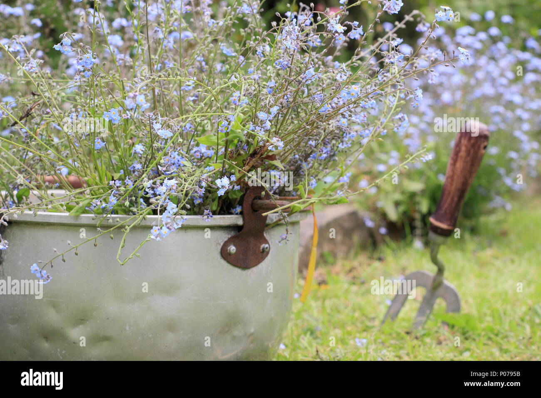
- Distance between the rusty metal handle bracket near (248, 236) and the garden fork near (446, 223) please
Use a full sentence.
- The distance from the rusty metal handle bracket near (248, 236) to the garden fork near (446, 223) is 32.6 cm.
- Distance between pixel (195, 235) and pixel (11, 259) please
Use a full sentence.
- The distance from pixel (195, 235) to pixel (11, 259) is 16.1 cm.
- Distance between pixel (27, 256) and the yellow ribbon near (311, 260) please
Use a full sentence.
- The distance from pixel (27, 256) to the yellow ribbon near (311, 260) is 26.6 cm.
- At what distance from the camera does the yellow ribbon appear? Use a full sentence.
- The yellow ribbon is at a depth of 75.9 cm.
